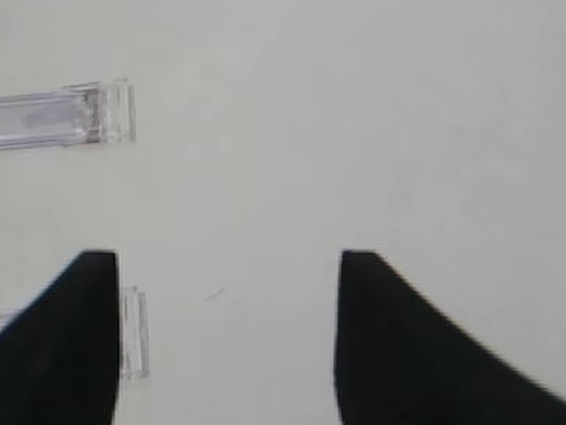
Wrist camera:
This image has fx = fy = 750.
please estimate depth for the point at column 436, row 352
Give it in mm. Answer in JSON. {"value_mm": 90}
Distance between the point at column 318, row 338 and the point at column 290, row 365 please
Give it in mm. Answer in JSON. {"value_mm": 17}
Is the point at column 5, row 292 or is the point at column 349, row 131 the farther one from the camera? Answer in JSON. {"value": "point at column 349, row 131"}
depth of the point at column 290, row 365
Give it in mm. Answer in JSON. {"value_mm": 314}
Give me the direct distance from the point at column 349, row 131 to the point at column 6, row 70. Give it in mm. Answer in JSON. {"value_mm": 182}
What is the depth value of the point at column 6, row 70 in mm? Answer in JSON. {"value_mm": 385}
